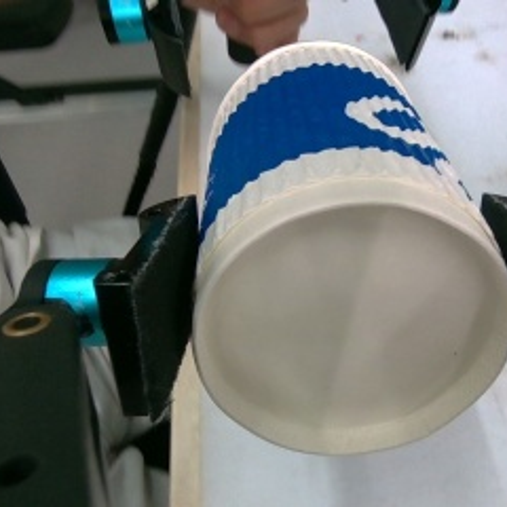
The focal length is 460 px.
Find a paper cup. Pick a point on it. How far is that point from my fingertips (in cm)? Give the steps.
Where the fingertips would meet: at (338, 279), depth ≈ 11.2 cm
Paper cup: at (355, 311), depth ≈ 7.8 cm
Forward = object depth - fingertip depth = 7.8 - 11.2 = -3.4 cm
Right of the fingertips ≈ 0.0 cm
Down from the fingertips ≈ 0.3 cm
Straight-line distance = √(forward² + right² + down²) = √((-3.4)² + 0.0² + 0.3²) = 3.4 cm
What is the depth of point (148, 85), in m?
1.43
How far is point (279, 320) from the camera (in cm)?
7.8
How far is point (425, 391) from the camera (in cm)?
8.8
